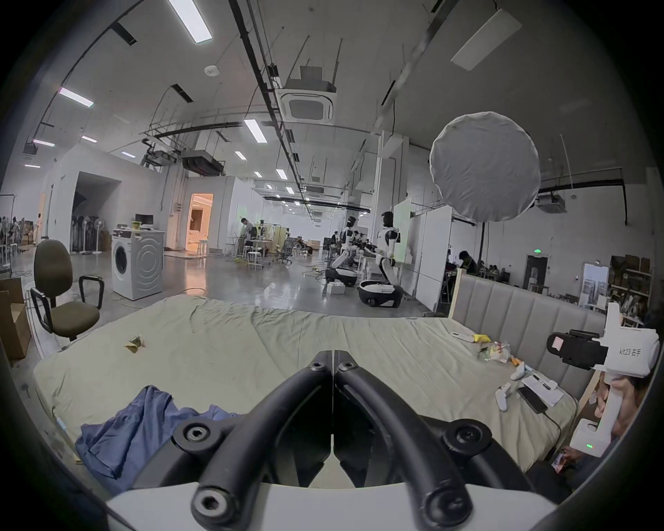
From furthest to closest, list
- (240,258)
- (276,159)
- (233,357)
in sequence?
(276,159) > (240,258) > (233,357)

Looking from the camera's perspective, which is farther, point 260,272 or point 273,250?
point 273,250

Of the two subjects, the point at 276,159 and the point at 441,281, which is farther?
the point at 276,159

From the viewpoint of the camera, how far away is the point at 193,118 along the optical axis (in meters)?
4.443

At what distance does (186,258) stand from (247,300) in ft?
12.504

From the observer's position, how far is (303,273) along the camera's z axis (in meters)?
5.255

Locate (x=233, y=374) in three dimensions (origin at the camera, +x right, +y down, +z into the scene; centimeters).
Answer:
(-30.6, 33.6, 50.2)

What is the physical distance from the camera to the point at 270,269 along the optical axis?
5374 millimetres

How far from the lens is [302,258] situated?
7.061 metres

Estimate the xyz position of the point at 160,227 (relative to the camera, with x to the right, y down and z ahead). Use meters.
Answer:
(-6.125, -1.372, 5.194)

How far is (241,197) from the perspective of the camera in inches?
268.66

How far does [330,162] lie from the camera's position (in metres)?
7.663

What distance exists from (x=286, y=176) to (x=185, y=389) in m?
8.193

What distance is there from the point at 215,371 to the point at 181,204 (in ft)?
26.489

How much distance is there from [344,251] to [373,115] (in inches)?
178.82

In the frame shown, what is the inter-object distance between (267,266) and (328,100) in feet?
15.318

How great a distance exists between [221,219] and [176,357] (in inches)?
279.18

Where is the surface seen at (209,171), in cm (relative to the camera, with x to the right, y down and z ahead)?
(-450.3, -346.5, 575.3)

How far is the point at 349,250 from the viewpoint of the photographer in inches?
165.02

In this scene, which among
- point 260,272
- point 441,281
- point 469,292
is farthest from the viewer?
point 260,272

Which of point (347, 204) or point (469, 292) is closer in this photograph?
point (469, 292)

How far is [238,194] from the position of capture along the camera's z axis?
6.613 meters

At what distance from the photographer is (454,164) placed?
1081mm
